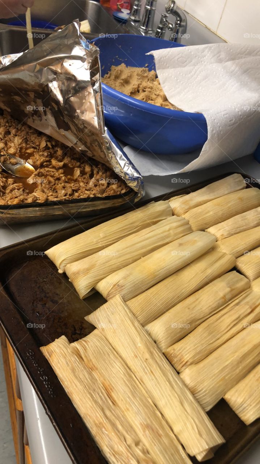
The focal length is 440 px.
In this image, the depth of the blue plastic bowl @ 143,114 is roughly 789 mm.
